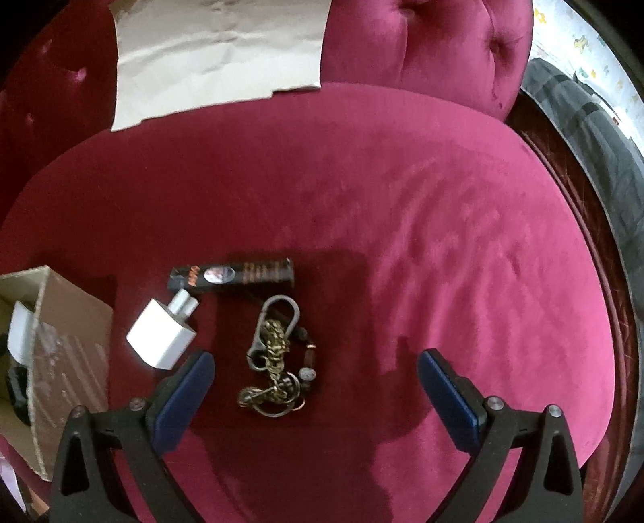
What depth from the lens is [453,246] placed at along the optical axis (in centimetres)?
16.5

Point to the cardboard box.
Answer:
[65, 342]

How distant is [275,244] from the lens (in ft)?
0.51

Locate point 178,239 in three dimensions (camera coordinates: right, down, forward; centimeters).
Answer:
(-9.9, -2.8, 15.4)

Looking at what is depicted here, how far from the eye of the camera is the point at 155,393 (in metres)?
0.07

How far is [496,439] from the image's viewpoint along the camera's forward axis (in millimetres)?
46

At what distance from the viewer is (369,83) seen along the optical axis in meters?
0.28

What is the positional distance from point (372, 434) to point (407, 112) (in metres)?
0.33

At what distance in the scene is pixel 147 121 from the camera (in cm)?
22.2

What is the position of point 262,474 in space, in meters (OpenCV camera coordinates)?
(-0.031, 0.108, 0.103)

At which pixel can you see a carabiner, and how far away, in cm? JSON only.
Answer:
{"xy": [259, 333], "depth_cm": 13.0}

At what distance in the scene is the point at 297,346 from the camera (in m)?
0.13

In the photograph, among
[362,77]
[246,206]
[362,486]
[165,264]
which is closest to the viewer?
[362,486]

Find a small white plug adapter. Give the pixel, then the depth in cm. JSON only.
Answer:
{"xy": [162, 336], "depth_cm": 10.7}

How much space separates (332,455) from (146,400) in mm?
99

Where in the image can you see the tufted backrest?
[423,44]

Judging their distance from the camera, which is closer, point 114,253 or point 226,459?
point 226,459

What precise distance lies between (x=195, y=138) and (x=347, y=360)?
244 mm

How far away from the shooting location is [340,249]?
0.16 meters

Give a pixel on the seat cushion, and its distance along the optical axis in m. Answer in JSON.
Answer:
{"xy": [462, 241], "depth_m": 0.168}

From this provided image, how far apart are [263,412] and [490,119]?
509mm

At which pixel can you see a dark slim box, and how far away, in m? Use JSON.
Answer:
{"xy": [233, 276], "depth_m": 0.135}

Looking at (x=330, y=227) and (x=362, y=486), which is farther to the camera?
(x=330, y=227)
